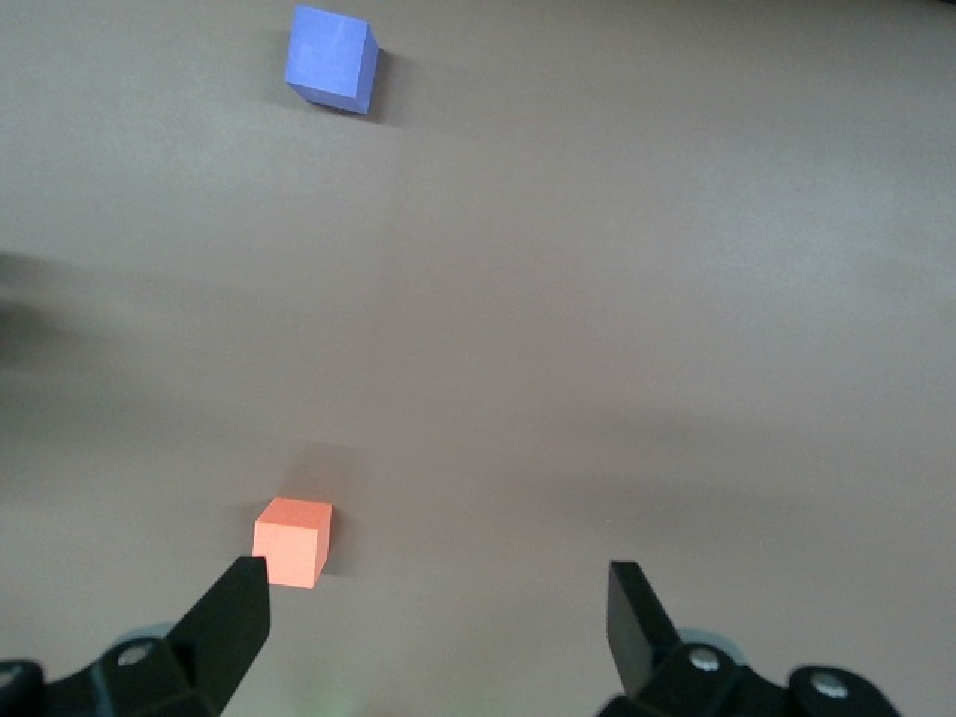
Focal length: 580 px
- Quick check: width of the orange block seen at column 290, row 538 in mm?
- 71 mm
- which one is more distant the blue block seen at column 333, row 48 or the orange block seen at column 290, row 538
- the orange block
